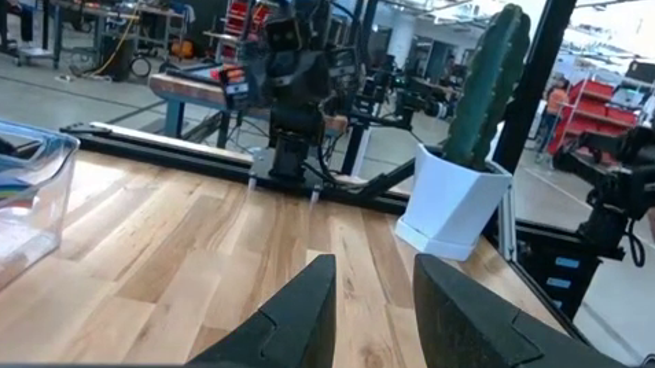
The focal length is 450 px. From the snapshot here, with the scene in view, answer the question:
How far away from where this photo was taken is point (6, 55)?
4.992 metres

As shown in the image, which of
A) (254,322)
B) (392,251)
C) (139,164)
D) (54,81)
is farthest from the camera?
(54,81)

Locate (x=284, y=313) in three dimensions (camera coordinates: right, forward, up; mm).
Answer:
(-7, 73, -22)

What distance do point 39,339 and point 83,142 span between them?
19.35 inches

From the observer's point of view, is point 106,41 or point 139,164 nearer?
point 139,164

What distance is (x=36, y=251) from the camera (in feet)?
1.402

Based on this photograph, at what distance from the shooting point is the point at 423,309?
0.314 feet

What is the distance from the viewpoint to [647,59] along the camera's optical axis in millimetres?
4529

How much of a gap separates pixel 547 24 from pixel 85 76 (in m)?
5.202

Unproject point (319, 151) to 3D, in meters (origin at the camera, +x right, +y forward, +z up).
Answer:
(-0.013, 0.764, 0.054)

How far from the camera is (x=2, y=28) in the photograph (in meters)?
4.688

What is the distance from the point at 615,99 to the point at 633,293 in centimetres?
234.3

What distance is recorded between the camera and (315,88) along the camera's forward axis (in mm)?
588

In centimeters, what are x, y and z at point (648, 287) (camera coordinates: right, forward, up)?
(255.2, 340.2, -82.3)

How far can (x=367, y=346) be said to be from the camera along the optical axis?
1.336 ft

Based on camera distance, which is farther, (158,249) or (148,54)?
(148,54)

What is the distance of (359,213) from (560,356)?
2.260 ft

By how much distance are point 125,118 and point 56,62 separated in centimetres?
170.2

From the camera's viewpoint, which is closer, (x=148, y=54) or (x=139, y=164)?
(x=139, y=164)

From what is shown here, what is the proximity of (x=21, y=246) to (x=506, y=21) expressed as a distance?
1.898 ft

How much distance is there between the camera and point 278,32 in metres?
0.586

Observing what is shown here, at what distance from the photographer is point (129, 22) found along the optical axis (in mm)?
4583

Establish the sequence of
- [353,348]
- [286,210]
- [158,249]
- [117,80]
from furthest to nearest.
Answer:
[117,80], [286,210], [158,249], [353,348]
